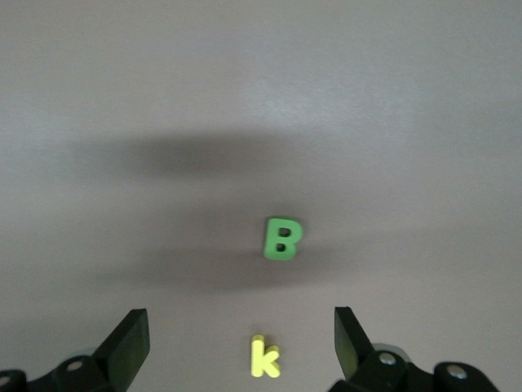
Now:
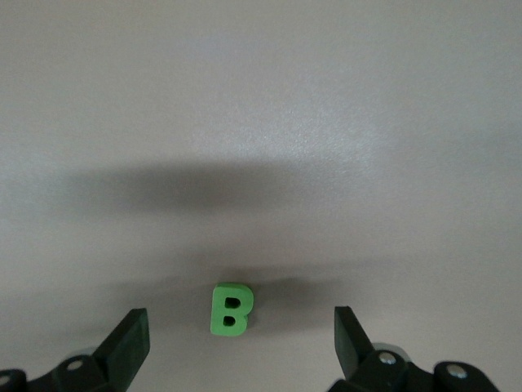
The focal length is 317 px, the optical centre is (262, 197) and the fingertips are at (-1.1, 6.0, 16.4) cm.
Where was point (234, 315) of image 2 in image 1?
[285, 243]
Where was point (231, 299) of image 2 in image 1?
[284, 229]
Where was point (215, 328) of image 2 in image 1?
[268, 253]
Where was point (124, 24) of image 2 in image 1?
out of view
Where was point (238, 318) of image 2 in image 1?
[288, 246]
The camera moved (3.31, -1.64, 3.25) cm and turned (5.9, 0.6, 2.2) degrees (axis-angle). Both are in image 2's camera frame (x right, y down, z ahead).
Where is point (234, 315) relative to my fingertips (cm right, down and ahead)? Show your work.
Match in image 1: (285, 243)
Lens distortion: small
Without the rotation = (285, 243) rotated by (-5.9, -0.6, -2.2) degrees = (285, 276)
Disparity in x = 285 - 234 = 51 px
Pixels from centre = 285 - 262 = 23 px
Depth = (focal length · move right - pixels from centre · move ahead) / disparity = (317 · 3.31 - 23 · 3.25) / 51 = (1049.27 - 74.75) / 51 = 974.52 / 51 = 19.1 cm
Right of the camera = (x - centre x) · depth / focal length = (234 - 262) · 19.1 / 317 = -1.7 cm
Down from the camera = (y - centre y) · depth / focal length = (315 - 197) · 19.1 / 317 = 7.1 cm
From the fingertips = (right, down, depth) - fingertips = (-1.7, 7.1, 19.1) - (-1.1, 6.0, 16.4) = (-0.6, 1.1, 2.7) cm
Between the fingers? no
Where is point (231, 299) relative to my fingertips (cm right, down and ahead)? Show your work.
Match in image 1: (284, 229)
Lens distortion: small
Without the rotation = (284, 229) rotated by (-5.9, -0.6, -2.2) degrees = (283, 262)
Disparity in x = 283 - 231 = 52 px
Pixels from centre = 283 - 262 = 21 px
Depth = (focal length · move right - pixels from centre · move ahead) / disparity = (317 · 3.31 - 21 · 3.25) / 52 = (1049.27 - 68.25) / 52 = 981.02 / 52 = 18.9 cm
Right of the camera = (x - centre x) · depth / focal length = (231 - 262) · 18.9 / 317 = -1.8 cm
Down from the camera = (y - centre y) · depth / focal length = (299 - 197) · 18.9 / 317 = 6.1 cm
From the fingertips = (right, down, depth) - fingertips = (-1.8, 6.1, 18.9) - (-1.1, 6.0, 16.4) = (-0.7, 0.1, 2.5) cm
Between the fingers? no
